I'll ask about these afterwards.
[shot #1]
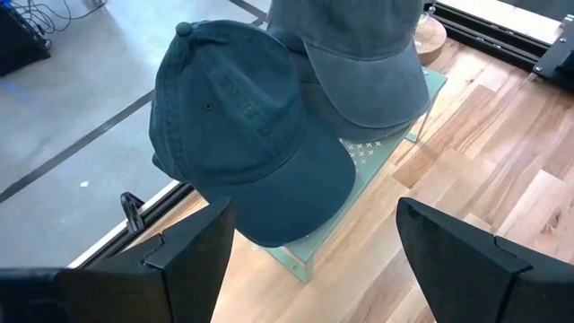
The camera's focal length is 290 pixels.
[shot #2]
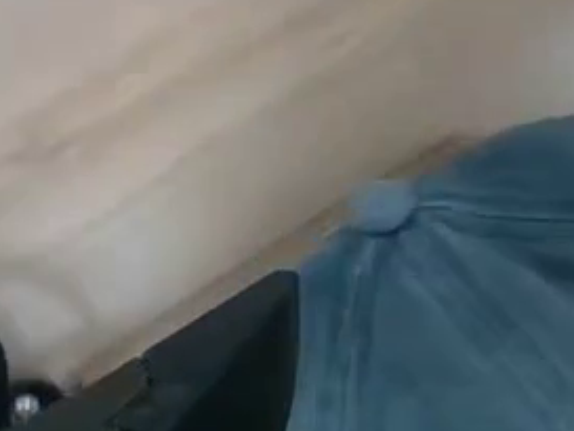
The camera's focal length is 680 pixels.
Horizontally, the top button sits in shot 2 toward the right.
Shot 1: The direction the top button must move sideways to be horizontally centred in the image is right.
